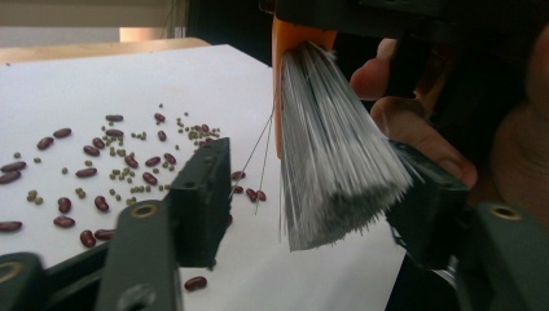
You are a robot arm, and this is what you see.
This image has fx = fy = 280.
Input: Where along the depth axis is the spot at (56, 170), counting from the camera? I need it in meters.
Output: Around 0.242 m.
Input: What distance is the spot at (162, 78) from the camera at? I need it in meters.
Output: Around 0.430 m.
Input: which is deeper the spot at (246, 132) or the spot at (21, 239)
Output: The spot at (246, 132).
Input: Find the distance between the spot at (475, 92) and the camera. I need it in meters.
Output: Around 0.116 m.
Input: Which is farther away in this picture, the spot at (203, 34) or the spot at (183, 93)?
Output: The spot at (203, 34).
